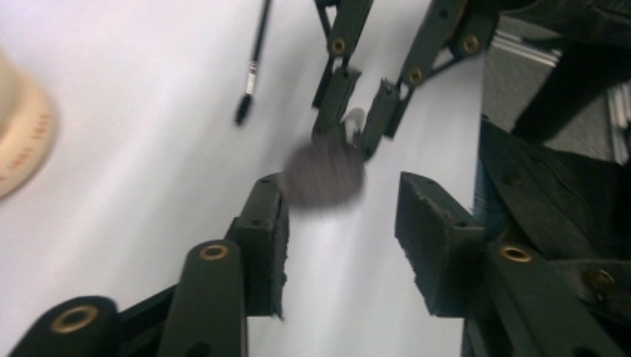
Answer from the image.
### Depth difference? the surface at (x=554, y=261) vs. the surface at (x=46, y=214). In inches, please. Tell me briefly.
About 2.4 inches.

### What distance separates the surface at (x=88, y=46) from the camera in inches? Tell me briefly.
9.3 inches, roughly.

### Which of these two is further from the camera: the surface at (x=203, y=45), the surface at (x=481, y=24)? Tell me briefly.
The surface at (x=203, y=45) is farther.

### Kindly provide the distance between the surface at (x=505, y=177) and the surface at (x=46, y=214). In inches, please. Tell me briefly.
~14.7 inches

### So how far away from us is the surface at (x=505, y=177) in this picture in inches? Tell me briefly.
Around 12.7 inches.

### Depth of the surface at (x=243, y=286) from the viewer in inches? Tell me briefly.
2.4 inches, roughly.

